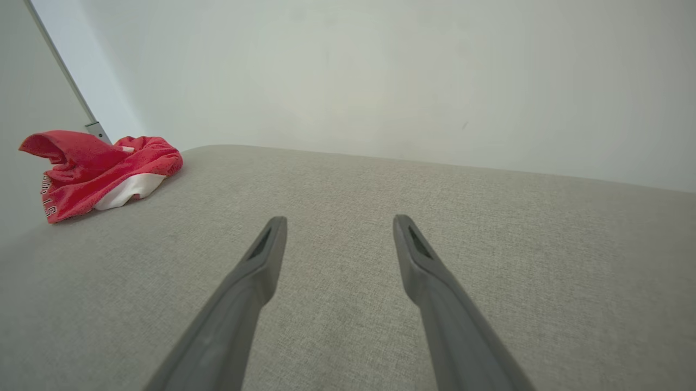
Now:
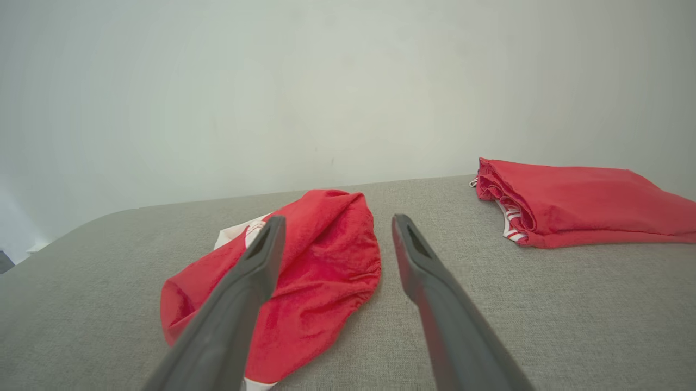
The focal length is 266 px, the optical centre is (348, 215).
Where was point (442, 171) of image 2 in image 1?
[635, 170]
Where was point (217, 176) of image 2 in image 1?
[318, 123]
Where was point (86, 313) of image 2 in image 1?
[143, 277]
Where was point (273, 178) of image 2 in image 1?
[380, 136]
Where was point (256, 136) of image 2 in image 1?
[373, 79]
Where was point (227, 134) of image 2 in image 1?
[338, 73]
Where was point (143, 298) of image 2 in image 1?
[206, 280]
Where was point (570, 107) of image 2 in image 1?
out of view
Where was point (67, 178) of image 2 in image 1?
[178, 102]
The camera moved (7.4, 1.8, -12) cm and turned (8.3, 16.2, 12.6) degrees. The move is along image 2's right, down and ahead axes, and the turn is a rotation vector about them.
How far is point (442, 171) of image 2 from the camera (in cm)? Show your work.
In image 1: (635, 170)
Lens distortion: too large to triangulate
Depth by eye ~ 62.2 cm
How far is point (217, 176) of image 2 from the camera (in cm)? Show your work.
In image 1: (318, 123)
Lens distortion: small
With the camera's turn undone = (318, 123) rotated by (-8.3, -16.2, -12.6) degrees = (224, 176)
Shift in x = 224 - 217 = 7 px, too small to triangulate
Depth by eye ~ 70.7 cm
